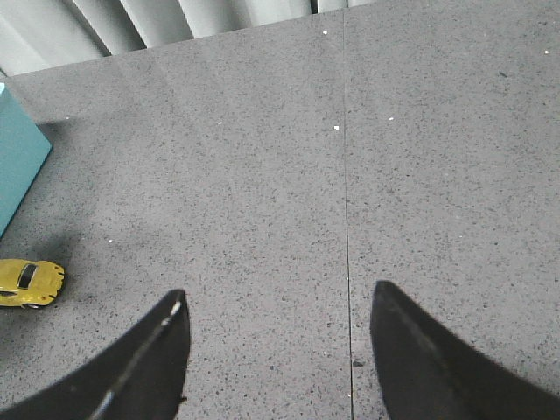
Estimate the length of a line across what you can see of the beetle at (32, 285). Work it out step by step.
Physical size ≈ 4.6 cm
Opposite edges: (32, 261), (32, 307)
Apparent size = 307 - 261 = 46 px
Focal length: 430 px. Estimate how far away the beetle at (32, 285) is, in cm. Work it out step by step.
Depth = focal length · physical size / apparent size = 430 · 4.6 / 46 = 43.0 cm
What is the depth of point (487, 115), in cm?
43.1
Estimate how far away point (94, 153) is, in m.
0.566
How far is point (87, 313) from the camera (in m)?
0.420
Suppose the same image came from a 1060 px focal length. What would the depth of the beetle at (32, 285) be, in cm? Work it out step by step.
Depth = focal length · physical size / apparent size = 1060 · 4.6 / 46 = 106.0 cm
